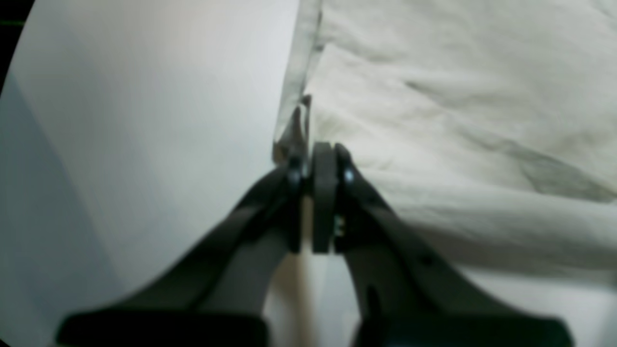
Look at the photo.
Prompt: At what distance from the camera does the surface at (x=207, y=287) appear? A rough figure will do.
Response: Roughly 5 cm.

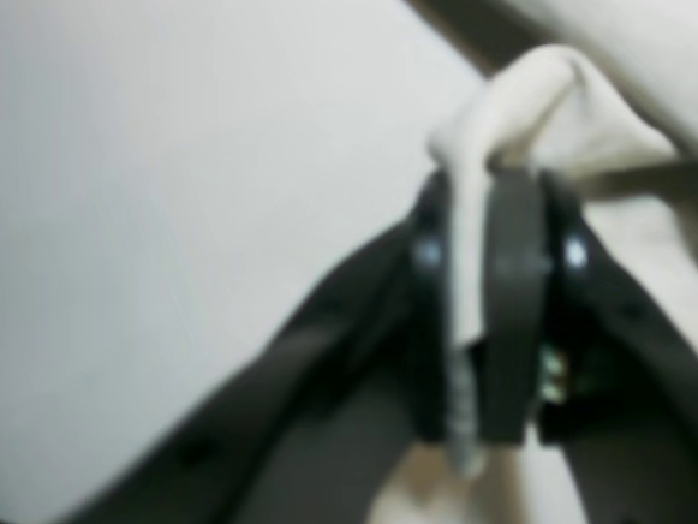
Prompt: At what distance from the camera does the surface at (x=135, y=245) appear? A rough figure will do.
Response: Roughly 16 cm.

